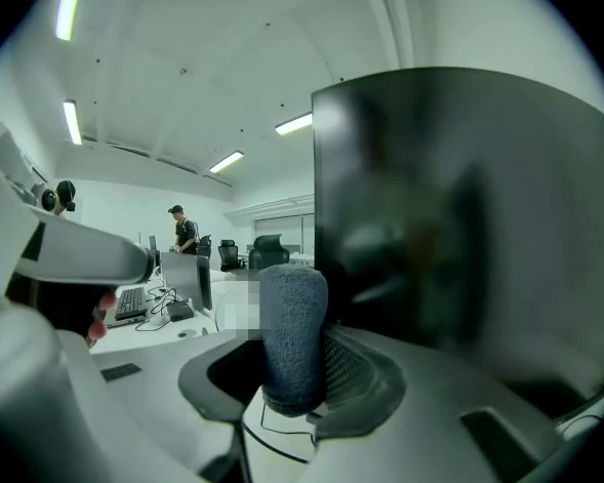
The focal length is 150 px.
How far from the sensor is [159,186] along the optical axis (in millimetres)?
3044

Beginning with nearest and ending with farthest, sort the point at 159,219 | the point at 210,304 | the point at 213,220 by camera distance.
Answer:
the point at 210,304 → the point at 159,219 → the point at 213,220

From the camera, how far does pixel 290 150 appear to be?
347.6 centimetres

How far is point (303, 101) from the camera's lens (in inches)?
83.33

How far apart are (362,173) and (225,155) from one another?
461.0 centimetres

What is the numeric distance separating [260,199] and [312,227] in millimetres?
1708

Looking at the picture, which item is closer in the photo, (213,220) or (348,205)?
(348,205)

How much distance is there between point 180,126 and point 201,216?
8.366 feet

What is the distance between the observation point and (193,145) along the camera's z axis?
290.7 cm

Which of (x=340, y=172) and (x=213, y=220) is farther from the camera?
(x=213, y=220)

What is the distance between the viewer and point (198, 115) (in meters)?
2.09

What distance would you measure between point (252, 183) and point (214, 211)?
153.5 centimetres

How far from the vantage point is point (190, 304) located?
58.4cm

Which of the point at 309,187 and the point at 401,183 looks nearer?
the point at 401,183

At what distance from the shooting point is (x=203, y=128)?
8.114ft

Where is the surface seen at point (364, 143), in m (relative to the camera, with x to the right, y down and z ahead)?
(0.048, -0.075, 0.104)

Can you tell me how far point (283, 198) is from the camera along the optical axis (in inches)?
137.97

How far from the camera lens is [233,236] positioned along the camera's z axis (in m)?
5.05

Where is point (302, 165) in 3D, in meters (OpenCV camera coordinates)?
(0.010, -1.861, 3.582)

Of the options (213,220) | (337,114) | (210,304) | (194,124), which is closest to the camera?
(337,114)

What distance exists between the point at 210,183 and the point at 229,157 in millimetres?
2216

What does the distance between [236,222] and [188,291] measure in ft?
16.41

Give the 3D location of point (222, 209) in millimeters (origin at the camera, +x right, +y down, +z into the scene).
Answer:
(-2660, -1073, 4748)
